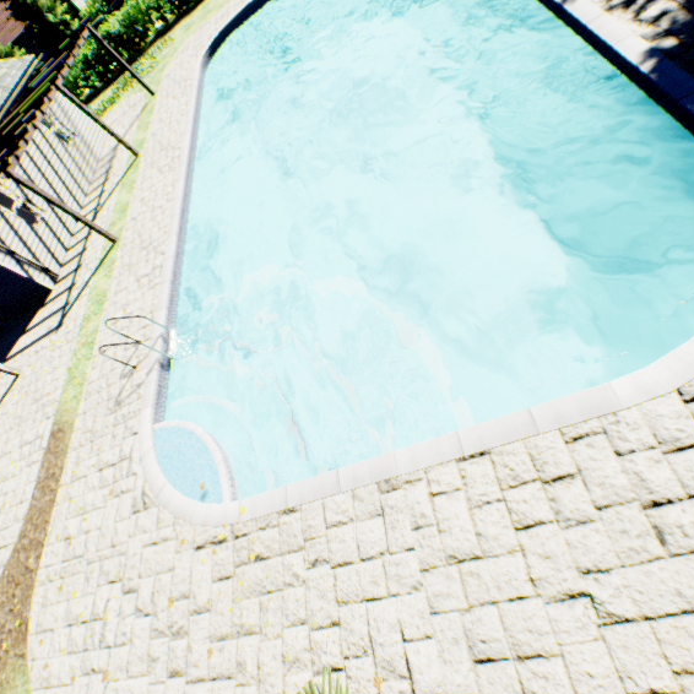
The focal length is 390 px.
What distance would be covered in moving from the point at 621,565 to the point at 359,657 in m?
2.77

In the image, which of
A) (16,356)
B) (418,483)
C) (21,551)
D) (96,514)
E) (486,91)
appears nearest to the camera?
(418,483)

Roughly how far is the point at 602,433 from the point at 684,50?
5461 millimetres

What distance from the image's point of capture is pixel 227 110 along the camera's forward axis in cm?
1678

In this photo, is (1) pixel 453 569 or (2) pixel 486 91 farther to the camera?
(2) pixel 486 91

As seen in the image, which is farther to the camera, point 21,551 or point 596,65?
point 21,551

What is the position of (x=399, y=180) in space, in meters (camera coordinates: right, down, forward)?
(1.43, -4.55, 10.51)

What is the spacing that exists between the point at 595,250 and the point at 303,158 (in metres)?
10.6

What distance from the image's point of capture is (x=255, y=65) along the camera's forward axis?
58.7 feet

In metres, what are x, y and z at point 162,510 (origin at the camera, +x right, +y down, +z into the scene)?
(-3.04, 2.69, 6.65)

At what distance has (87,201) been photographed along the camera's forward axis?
15.9m

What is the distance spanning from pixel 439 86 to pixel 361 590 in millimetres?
13049

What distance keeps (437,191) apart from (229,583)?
354 inches

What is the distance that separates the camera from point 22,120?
12098 millimetres

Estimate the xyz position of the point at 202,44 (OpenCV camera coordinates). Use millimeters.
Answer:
(-6377, -13447, 17077)

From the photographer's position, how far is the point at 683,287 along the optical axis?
5.82 m

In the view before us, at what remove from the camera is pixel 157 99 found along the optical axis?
16990 mm

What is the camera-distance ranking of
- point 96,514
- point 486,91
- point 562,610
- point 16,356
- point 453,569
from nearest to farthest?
point 562,610
point 453,569
point 96,514
point 486,91
point 16,356

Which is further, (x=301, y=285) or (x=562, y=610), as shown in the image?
(x=301, y=285)

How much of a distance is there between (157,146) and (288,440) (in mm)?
13187

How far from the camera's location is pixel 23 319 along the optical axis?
13834mm

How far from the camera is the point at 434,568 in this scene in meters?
4.24

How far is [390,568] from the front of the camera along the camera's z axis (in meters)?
4.47
